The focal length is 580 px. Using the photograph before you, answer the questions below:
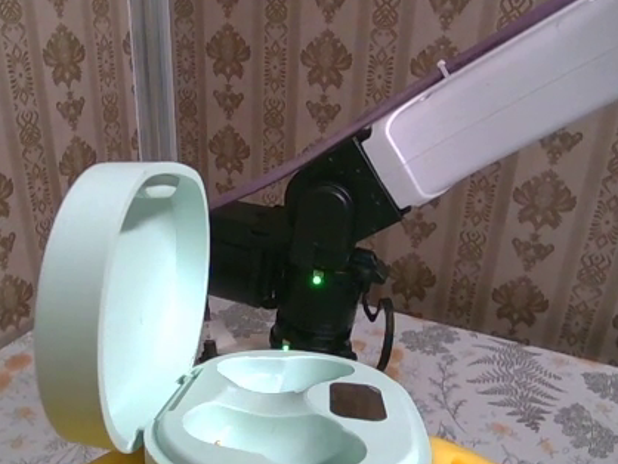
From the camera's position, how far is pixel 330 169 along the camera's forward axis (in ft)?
1.149

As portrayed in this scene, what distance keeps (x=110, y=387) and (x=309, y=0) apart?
0.707 meters

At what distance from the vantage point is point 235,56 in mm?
781

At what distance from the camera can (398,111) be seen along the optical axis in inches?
13.21

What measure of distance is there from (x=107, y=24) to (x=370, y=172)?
55.5cm

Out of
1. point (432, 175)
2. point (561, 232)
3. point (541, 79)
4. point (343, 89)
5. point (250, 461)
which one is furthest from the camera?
point (343, 89)

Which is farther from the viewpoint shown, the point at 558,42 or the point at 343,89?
the point at 343,89

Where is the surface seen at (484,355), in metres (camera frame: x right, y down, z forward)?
(0.200, 0.142, 0.664)

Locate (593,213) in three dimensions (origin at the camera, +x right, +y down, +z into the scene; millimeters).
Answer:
(322, -20, 672)

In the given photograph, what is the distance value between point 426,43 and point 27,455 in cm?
59.8

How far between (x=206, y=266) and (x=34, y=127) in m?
0.649

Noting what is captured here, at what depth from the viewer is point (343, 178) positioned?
13.76 inches

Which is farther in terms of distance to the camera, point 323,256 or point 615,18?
point 323,256

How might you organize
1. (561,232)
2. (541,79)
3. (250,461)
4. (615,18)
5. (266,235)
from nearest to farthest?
(250,461)
(615,18)
(541,79)
(266,235)
(561,232)

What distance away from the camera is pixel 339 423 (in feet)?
0.252

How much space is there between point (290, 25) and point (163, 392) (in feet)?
2.315

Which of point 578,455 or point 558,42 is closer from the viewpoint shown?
point 558,42

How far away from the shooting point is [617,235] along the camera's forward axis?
0.670 meters

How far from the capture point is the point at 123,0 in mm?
769

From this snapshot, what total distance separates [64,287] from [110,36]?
2.567 feet

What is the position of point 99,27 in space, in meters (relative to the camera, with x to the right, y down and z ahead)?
(-0.269, -0.263, 0.738)

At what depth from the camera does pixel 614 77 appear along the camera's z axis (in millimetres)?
302

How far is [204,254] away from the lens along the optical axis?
0.360 feet
